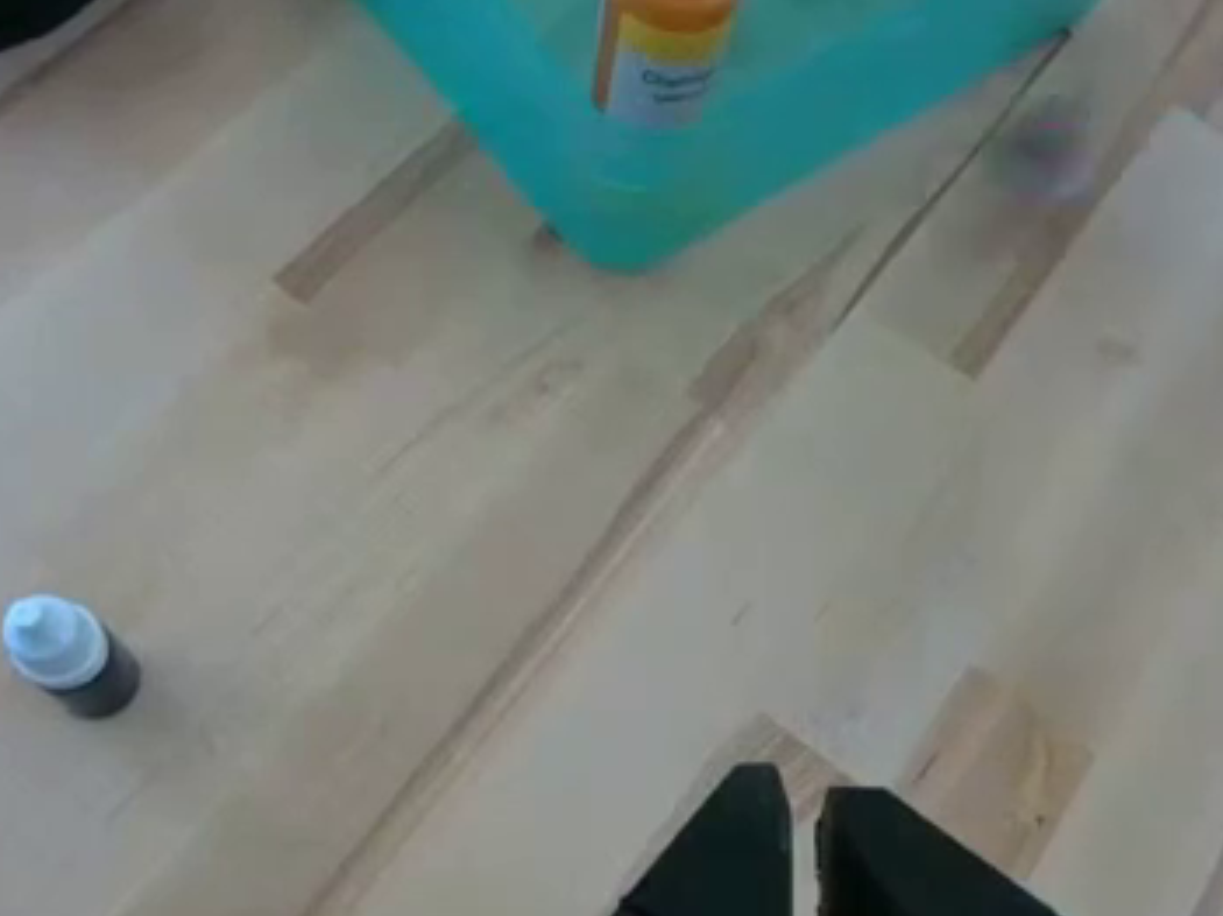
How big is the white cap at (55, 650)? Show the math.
Actual span ~ 2.0 cm
Endpoints: (55, 596), (55, 687)
Span in pixels = 687 - 596 = 91 px
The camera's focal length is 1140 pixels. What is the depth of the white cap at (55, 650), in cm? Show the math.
Depth = focal length * actual span / span in pixels = 1140 * 2.0 / 91 = 25.1 cm
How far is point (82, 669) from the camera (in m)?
0.238
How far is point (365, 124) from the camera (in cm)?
33.3
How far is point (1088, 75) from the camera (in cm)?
40.1
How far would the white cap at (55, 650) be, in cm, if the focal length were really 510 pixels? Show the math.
Depth = focal length * actual span / span in pixels = 510 * 2.0 / 91 = 11.2 cm
